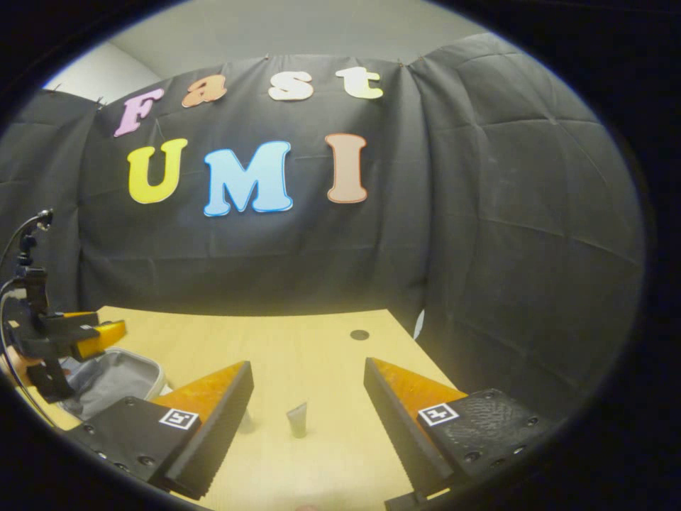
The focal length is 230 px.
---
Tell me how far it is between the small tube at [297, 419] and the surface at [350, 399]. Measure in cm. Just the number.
18.7

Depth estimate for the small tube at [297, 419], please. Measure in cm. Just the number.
23.4

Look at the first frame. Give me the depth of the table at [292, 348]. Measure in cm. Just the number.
55.7

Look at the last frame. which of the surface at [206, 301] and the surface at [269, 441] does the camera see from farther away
surface at [206, 301]

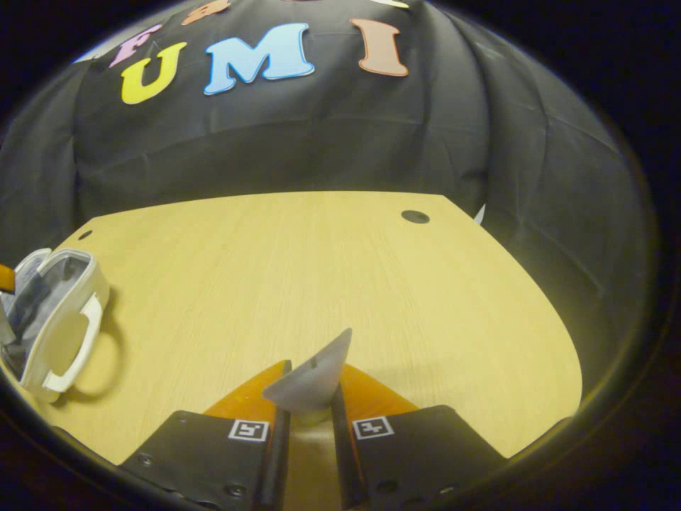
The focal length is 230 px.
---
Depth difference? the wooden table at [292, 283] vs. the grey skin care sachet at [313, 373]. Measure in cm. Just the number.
18.7

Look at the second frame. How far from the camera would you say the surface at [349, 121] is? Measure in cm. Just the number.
56.8

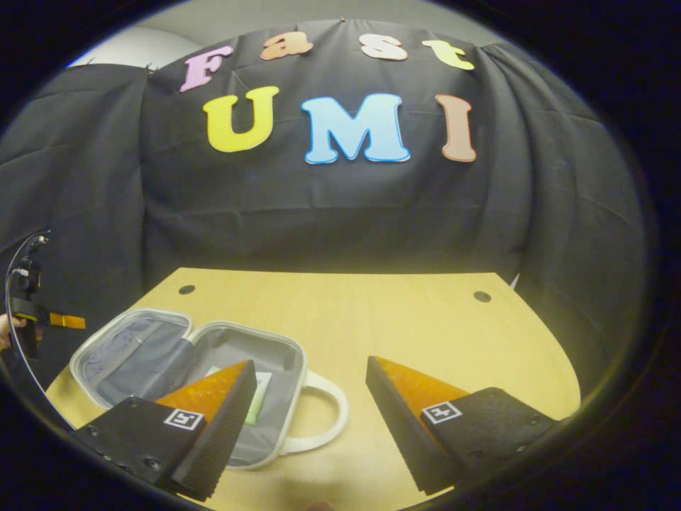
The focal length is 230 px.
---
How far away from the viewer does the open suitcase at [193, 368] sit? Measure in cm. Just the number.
27.9

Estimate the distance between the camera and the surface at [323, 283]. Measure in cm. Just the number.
65.4

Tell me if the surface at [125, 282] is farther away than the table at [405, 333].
yes

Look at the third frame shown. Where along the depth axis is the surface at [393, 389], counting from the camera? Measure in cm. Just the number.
9.7

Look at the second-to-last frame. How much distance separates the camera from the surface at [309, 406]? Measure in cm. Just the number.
8.7

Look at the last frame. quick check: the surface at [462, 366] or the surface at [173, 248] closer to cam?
surface at [462, 366]

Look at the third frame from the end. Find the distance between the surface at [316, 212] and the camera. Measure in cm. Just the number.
80.4

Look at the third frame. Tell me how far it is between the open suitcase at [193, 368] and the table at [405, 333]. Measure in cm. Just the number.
41.6

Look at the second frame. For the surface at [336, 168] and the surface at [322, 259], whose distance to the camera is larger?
surface at [336, 168]

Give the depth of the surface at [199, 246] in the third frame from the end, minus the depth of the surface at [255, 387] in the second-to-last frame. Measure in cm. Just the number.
66.8

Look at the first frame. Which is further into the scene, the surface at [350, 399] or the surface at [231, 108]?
surface at [231, 108]

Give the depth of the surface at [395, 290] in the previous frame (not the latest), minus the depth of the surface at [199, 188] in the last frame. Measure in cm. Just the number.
-52.2

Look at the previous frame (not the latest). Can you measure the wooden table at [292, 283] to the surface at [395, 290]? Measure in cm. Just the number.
12.1

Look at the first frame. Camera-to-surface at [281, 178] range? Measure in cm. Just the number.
76.6

